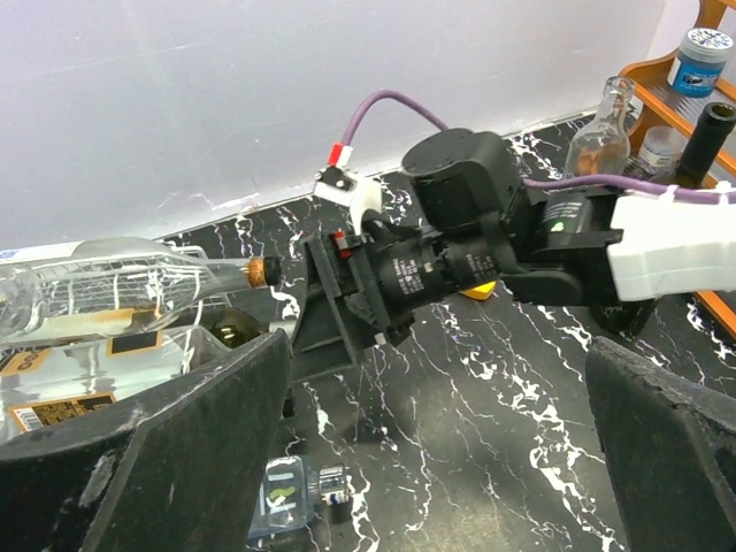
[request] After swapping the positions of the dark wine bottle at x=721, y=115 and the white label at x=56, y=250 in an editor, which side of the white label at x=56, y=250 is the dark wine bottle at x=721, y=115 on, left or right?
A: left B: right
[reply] A
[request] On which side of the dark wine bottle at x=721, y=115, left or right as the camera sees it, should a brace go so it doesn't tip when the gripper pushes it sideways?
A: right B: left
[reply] A
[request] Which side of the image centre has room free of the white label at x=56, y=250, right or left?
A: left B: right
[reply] B
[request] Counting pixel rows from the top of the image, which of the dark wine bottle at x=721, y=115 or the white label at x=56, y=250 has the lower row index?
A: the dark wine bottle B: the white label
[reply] A
